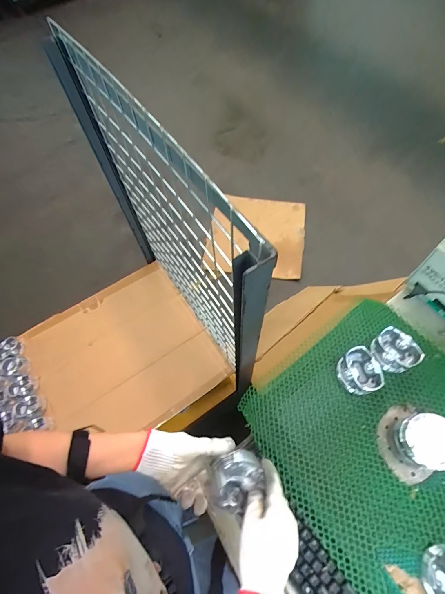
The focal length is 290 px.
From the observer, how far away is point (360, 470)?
51.1cm

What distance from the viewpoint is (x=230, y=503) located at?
0.427 metres

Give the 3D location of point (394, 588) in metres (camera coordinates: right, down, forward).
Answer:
(0.263, 0.447, 0.443)

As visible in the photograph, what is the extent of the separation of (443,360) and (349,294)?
608 millimetres

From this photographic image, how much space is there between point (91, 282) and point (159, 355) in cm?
124.2

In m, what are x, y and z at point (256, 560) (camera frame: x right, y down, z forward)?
(0.044, 0.337, 0.370)

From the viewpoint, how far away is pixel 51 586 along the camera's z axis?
18.4 centimetres

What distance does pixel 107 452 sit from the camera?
408 mm

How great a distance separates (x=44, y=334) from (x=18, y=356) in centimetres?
10.7

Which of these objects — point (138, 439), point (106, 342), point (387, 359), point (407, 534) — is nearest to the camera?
point (138, 439)

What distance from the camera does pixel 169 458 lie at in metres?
0.423

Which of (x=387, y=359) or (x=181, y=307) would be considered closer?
(x=387, y=359)

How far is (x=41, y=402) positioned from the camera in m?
0.961

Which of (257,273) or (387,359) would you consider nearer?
(257,273)

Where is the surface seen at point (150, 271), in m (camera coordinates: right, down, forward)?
(-0.293, -0.102, 1.178)

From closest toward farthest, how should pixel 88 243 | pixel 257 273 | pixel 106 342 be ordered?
1. pixel 257 273
2. pixel 106 342
3. pixel 88 243

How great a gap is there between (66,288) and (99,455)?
6.289ft

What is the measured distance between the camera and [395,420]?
0.545 meters

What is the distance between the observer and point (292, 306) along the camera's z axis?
1379 mm

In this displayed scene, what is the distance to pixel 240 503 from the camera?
1.420 feet

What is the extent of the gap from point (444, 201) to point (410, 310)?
6.774ft

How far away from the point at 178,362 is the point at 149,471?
604 mm

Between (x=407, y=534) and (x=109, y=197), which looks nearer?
(x=407, y=534)
